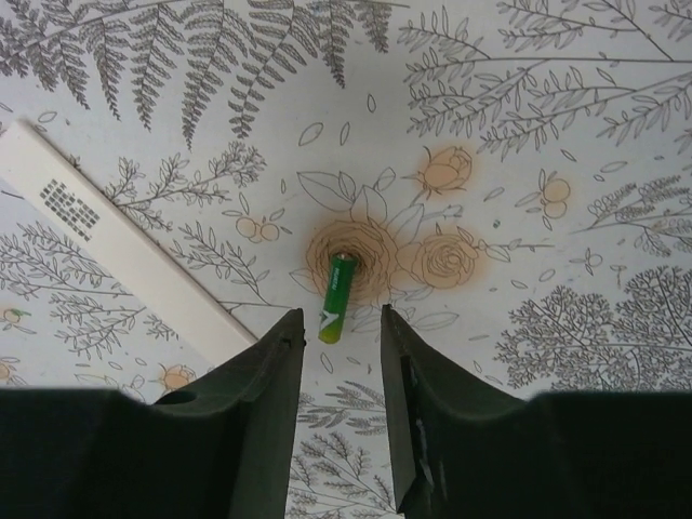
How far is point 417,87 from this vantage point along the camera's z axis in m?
0.156

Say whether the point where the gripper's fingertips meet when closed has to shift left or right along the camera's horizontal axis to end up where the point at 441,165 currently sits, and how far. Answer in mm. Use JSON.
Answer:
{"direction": "right", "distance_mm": 39}

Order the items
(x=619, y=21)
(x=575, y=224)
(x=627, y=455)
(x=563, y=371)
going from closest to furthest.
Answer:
(x=627, y=455) < (x=619, y=21) < (x=575, y=224) < (x=563, y=371)

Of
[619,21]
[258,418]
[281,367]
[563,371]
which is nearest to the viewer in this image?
[258,418]

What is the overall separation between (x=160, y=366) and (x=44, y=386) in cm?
8.2

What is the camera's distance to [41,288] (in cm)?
20.9

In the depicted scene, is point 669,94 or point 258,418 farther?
point 669,94

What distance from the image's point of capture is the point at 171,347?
0.217 meters

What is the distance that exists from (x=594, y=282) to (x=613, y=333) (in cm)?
3.0

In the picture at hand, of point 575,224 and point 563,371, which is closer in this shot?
point 575,224

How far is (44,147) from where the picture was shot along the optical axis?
6.84 inches

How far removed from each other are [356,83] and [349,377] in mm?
138

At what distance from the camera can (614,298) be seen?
186 millimetres

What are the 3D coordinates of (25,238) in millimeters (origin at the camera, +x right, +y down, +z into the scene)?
(-151, -12, 197)

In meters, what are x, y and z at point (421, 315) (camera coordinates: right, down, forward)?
(0.035, 0.024, 0.197)

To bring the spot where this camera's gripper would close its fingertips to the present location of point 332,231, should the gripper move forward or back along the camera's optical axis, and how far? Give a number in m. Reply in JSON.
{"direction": "forward", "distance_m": 0.034}

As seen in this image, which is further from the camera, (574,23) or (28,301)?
(28,301)

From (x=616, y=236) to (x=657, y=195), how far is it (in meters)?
0.021

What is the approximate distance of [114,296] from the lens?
207 mm

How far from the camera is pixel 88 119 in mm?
171

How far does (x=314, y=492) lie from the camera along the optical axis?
0.255 m

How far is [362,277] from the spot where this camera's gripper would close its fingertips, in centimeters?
4.5

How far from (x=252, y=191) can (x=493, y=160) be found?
98 mm

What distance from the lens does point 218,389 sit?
7.9 cm

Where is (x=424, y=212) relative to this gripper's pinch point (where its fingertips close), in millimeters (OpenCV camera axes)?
(34, -41, 27)

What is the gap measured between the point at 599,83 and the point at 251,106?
0.128 m

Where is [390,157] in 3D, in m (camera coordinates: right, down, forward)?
(0.018, -0.042, 0.168)
